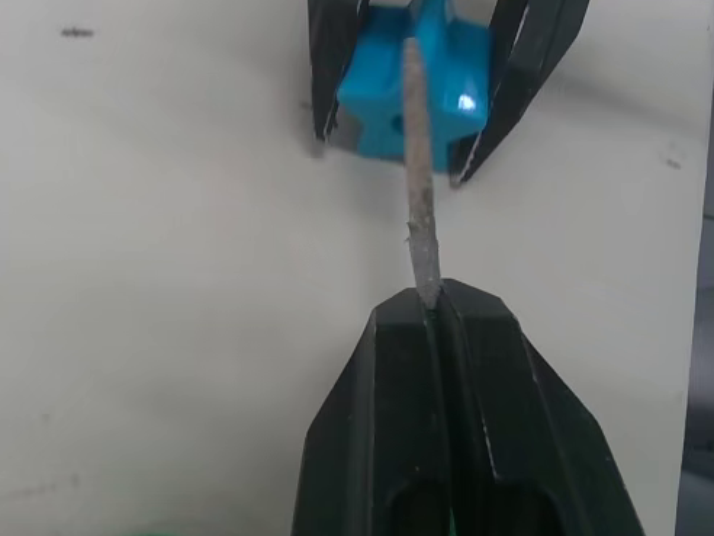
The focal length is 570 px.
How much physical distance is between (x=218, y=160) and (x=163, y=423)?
6.1cm

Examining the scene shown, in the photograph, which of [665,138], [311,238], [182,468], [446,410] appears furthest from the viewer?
[665,138]

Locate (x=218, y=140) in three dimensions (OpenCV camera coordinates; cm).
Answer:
(-3.3, -3.1, 13.9)

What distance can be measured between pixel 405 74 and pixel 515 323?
0.07 meters

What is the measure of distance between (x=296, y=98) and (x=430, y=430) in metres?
0.11

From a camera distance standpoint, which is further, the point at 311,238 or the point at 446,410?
the point at 311,238

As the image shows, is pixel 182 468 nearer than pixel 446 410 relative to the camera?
No

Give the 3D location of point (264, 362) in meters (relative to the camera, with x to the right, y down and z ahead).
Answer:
(-0.018, 0.018, 0.114)

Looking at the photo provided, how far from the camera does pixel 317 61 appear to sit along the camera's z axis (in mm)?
131

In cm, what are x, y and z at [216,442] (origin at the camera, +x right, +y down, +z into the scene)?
(-2.5, 3.1, 10.5)

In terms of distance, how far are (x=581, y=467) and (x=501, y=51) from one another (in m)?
0.10

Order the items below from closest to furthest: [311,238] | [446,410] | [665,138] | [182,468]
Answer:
[446,410]
[182,468]
[311,238]
[665,138]

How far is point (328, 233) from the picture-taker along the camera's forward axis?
5.12 inches

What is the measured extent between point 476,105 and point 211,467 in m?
0.09

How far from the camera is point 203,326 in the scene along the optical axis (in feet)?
0.38

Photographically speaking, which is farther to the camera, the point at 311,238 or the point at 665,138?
the point at 665,138

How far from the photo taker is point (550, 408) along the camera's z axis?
6.5cm

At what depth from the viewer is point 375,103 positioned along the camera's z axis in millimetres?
130

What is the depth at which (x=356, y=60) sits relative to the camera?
13.1 centimetres

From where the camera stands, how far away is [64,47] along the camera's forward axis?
0.15 meters

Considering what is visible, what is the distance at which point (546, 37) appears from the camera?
4.76 inches

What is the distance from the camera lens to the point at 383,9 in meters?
0.14

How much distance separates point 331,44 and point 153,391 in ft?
0.27
